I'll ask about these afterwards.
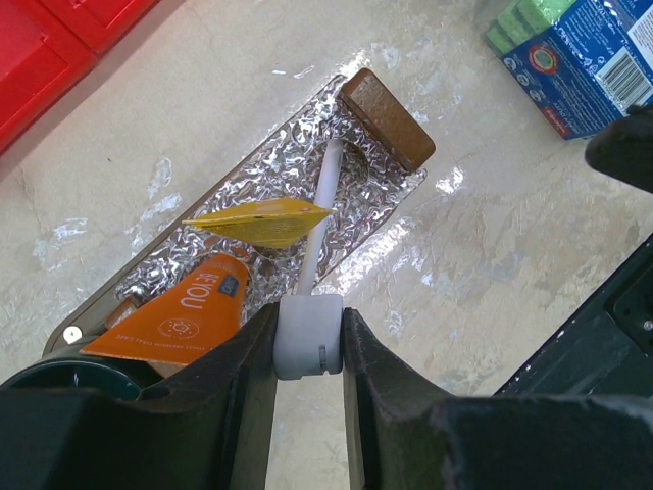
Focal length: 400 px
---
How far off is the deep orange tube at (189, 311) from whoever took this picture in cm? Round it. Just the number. 16
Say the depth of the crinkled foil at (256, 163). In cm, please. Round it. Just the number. 21
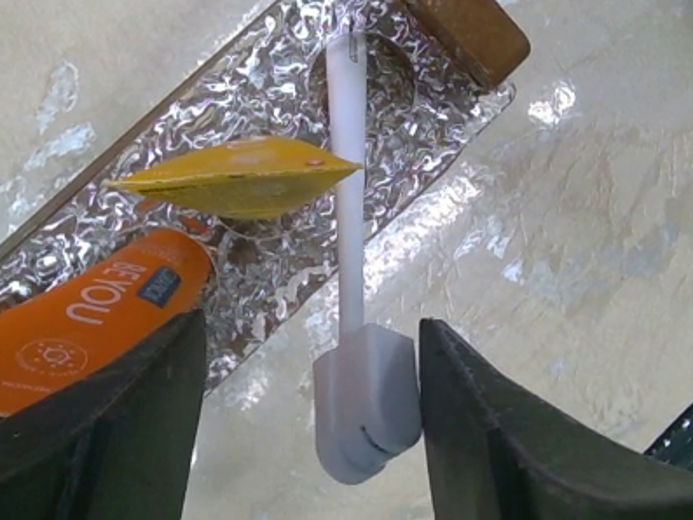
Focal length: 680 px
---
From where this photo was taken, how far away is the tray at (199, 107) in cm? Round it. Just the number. 21
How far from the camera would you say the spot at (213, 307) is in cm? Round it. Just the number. 22
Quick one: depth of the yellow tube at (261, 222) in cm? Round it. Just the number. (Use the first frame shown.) 13
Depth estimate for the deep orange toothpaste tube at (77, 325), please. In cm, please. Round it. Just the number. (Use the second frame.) 15
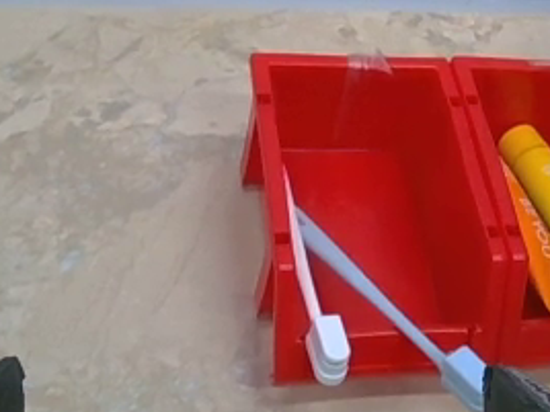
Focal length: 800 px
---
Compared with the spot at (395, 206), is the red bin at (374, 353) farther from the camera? no
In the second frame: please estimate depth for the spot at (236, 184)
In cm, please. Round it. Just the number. 13
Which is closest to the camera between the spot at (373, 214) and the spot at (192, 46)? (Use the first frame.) spot at (373, 214)
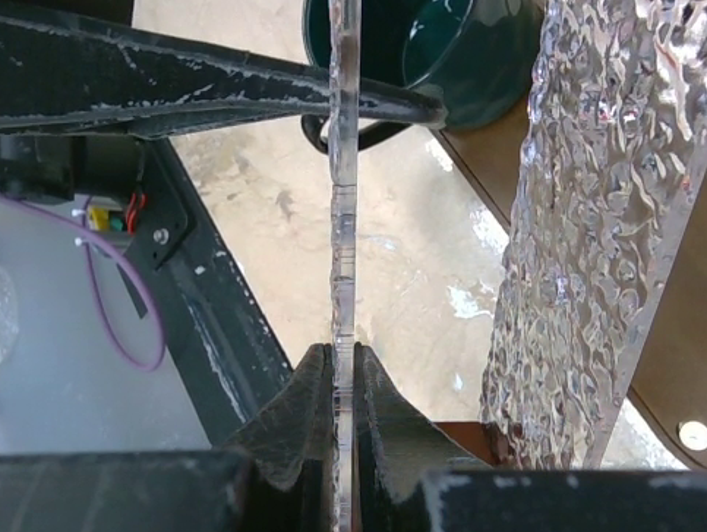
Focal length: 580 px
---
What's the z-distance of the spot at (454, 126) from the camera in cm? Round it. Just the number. 30
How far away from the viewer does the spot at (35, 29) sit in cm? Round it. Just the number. 8
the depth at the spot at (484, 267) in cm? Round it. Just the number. 34
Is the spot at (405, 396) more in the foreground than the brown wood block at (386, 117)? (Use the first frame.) yes
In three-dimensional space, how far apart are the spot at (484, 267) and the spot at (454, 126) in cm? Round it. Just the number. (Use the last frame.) 8
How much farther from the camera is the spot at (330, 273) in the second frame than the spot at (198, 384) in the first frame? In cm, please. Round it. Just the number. 15
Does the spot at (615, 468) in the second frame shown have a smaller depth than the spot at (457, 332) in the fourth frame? yes
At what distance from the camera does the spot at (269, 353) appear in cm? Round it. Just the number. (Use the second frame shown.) 32
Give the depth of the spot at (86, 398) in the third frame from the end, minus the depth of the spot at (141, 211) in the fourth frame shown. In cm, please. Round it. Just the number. -43
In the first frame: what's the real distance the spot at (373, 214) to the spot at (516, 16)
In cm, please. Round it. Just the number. 19
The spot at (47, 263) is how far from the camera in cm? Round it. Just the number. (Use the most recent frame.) 65
